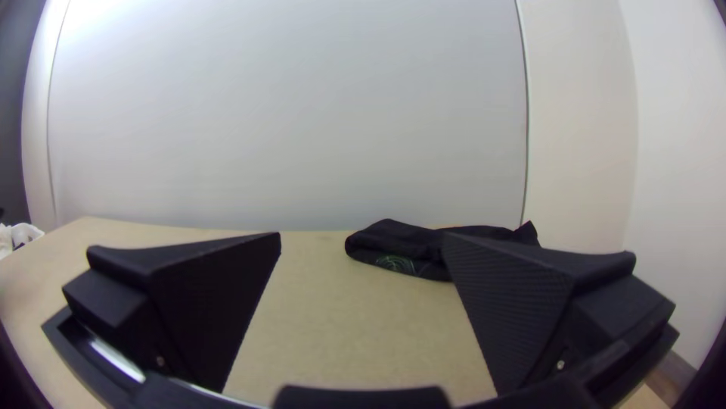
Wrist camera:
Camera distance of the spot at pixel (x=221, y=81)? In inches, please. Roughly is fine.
Somewhere near 21 in.
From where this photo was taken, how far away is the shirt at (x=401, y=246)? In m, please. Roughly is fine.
Its depth is about 0.40 m.
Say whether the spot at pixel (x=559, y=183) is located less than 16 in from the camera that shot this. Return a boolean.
false
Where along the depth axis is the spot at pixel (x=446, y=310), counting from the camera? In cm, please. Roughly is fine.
I'd estimate 28 cm.
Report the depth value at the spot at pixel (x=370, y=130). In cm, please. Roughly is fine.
That's 60 cm.
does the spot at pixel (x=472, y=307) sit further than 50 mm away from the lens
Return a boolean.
true
